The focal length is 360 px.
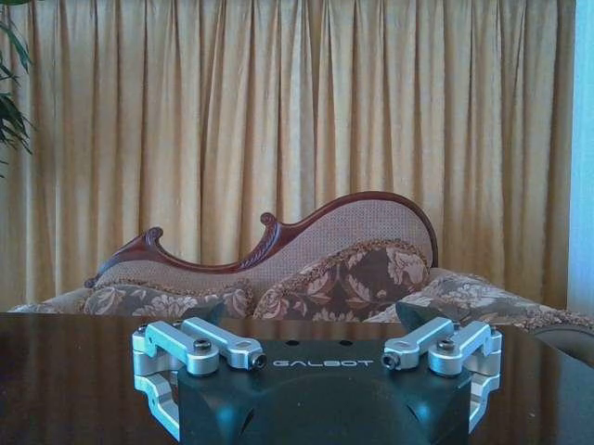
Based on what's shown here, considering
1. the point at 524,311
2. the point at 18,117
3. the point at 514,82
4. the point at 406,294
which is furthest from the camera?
the point at 514,82

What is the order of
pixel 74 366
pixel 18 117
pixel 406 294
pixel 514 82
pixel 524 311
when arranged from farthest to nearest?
1. pixel 514 82
2. pixel 18 117
3. pixel 406 294
4. pixel 524 311
5. pixel 74 366

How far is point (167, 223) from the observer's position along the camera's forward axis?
2319mm

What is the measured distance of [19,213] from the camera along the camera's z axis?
2.324 metres

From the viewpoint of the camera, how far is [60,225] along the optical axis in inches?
90.28

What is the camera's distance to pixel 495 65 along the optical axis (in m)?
2.220

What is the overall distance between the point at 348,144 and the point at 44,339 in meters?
2.015

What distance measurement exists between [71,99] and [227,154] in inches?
41.68

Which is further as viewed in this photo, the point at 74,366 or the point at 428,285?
the point at 428,285

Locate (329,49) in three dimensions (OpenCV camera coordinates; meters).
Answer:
(0.230, -1.096, 2.255)

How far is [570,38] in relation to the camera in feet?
7.201

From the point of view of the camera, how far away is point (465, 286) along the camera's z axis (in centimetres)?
128.2

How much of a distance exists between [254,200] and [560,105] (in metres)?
1.971

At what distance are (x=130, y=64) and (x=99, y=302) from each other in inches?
62.06

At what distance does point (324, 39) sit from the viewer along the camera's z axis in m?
2.260

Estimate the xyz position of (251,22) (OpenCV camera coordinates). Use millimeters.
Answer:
(-256, -1266, 2253)

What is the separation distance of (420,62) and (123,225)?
2143mm

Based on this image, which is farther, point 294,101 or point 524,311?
point 294,101

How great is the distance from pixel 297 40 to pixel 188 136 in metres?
0.897

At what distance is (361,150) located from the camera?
2.288m

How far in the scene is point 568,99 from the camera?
220.8 cm

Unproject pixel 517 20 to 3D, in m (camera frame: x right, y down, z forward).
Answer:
(1.388, -1.266, 2.227)

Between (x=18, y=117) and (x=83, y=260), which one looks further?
(x=83, y=260)
